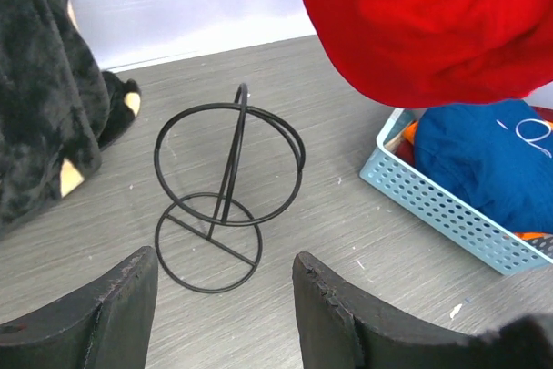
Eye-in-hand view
Is the gripper currently to the right of the red hat at <453, 36>, so that it must move left? Reply YES or NO.
NO
Tell me the along-axis distance from the gripper's tips to the red hat at <453, 36>. Roughly is fine. Spell it out.
one hundred twenty-three millimetres
